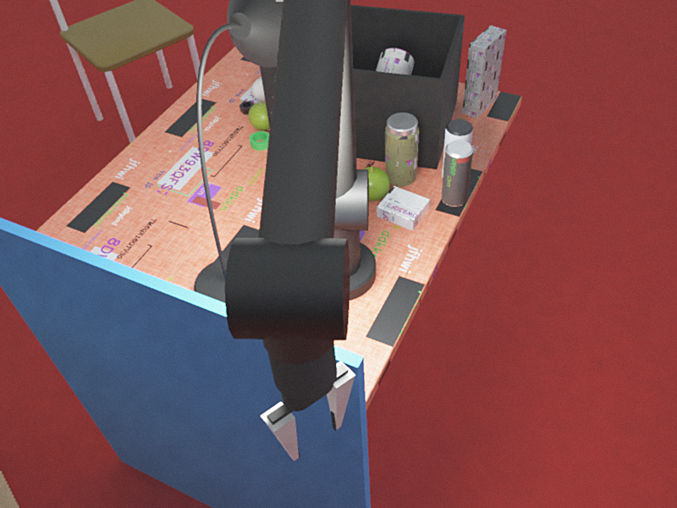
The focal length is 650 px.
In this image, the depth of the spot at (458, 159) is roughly 1.23 meters.
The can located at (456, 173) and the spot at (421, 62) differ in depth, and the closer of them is the can located at (456, 173).
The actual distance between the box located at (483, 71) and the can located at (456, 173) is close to 0.31 meters.
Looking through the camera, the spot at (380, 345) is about 1.11 meters away.
